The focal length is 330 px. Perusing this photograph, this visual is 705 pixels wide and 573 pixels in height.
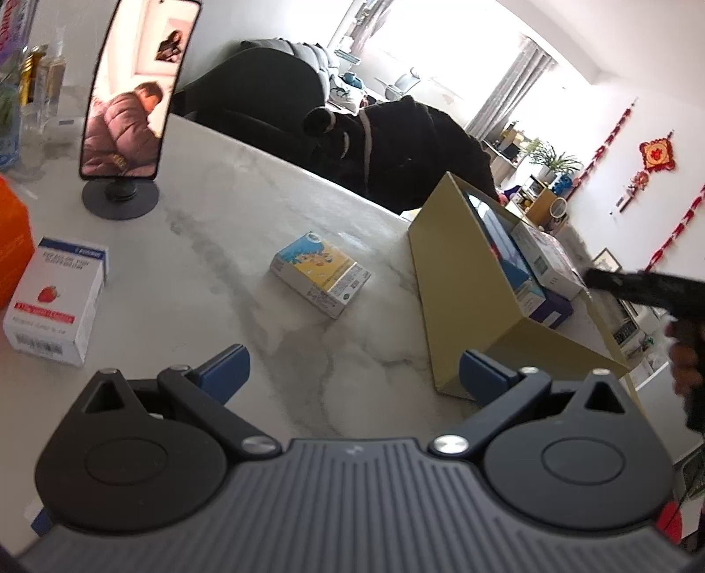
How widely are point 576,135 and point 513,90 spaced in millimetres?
1481

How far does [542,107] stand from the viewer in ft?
12.246

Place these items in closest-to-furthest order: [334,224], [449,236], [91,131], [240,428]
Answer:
[240,428], [91,131], [449,236], [334,224]

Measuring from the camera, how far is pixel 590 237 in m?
2.496

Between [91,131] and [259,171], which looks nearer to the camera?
[91,131]

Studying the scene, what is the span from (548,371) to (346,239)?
27.9cm

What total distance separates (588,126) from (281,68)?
363.7cm

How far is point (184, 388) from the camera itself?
0.078 m

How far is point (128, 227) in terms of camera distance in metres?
0.245

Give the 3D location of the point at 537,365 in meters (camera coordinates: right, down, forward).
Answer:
(0.169, 0.085, 0.261)

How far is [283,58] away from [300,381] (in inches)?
40.62

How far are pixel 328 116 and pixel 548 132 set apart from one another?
12.996 ft

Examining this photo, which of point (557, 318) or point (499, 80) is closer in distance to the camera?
point (557, 318)

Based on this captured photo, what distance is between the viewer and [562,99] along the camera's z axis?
3334 mm

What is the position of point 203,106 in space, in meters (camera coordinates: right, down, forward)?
(-0.496, -0.546, 0.898)

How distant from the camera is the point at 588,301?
39.3 centimetres

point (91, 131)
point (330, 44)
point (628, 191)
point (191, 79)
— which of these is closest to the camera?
point (91, 131)

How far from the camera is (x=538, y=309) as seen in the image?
16.07 inches

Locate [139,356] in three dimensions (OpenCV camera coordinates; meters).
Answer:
(-0.143, 0.056, 0.179)

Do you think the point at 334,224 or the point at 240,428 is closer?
the point at 240,428

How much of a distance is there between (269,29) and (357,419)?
165.2cm

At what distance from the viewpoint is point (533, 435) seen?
0.192ft

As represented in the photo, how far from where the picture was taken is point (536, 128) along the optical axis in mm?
3781
